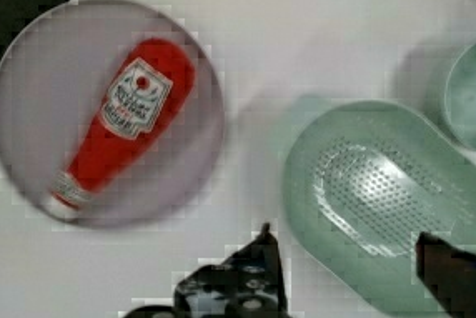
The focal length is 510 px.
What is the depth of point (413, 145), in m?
0.531
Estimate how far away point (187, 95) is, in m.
0.554
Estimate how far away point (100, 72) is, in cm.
54.8
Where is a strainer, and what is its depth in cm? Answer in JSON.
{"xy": [396, 203], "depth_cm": 54.7}
